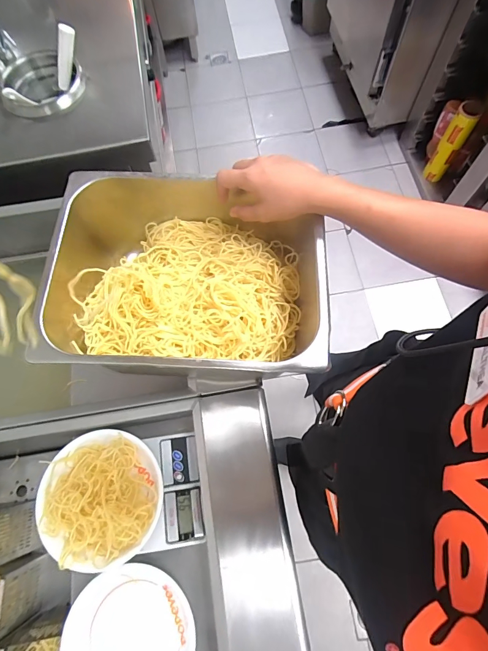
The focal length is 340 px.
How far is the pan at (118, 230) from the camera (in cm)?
44.9
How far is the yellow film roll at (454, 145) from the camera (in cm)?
142.3
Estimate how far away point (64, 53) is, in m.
0.64
